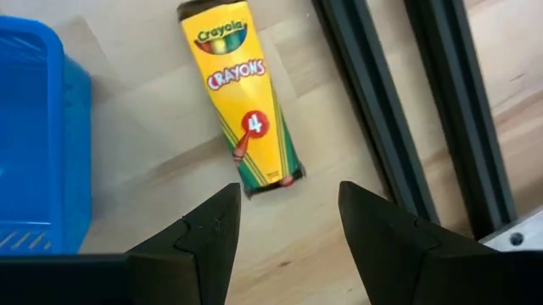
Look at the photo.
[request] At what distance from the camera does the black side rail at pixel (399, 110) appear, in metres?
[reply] Depth: 0.165 m.
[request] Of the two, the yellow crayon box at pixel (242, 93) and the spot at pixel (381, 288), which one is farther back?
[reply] The yellow crayon box at pixel (242, 93) is farther.
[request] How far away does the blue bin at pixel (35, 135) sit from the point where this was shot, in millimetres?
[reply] I'd say 150 mm.
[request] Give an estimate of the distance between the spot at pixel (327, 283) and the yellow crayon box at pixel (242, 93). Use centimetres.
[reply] That's roughly 14.9 cm.
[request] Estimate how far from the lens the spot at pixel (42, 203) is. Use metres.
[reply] The spot at pixel (42, 203) sits about 0.157 m away.
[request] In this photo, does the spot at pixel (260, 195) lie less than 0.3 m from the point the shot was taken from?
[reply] yes
